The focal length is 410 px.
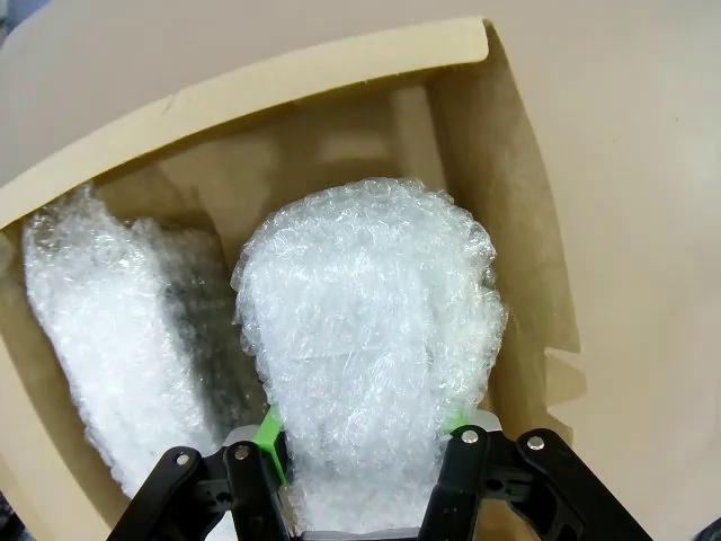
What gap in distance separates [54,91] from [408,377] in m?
0.234

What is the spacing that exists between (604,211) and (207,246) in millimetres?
199

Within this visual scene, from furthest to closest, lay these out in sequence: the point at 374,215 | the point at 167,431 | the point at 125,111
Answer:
the point at 125,111 → the point at 167,431 → the point at 374,215

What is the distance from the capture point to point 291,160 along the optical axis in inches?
7.08

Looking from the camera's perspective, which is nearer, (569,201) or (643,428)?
(569,201)

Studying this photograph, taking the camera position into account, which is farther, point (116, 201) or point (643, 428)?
point (643, 428)

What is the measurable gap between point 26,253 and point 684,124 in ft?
1.082

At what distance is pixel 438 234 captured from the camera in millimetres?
104

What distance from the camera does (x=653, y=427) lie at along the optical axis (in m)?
0.229

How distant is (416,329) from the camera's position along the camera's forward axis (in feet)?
0.343

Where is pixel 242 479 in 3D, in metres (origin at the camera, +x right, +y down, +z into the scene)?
(-0.030, 0.050, 0.090)

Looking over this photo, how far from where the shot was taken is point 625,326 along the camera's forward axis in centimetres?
20.8

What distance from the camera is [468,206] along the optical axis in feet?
0.563

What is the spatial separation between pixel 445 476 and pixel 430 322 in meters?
0.039

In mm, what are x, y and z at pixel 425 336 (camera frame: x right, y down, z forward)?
(16, 16, 105)

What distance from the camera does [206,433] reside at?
13.0 centimetres

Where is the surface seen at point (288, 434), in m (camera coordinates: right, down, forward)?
(-0.022, 0.046, 0.113)

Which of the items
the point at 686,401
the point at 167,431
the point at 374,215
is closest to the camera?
the point at 374,215

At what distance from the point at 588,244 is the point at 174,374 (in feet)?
0.665

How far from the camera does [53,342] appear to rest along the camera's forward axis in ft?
0.378

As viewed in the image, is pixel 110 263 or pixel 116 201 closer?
pixel 110 263

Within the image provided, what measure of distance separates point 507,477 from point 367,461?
0.041 m

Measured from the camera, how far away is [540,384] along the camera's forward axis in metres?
0.140
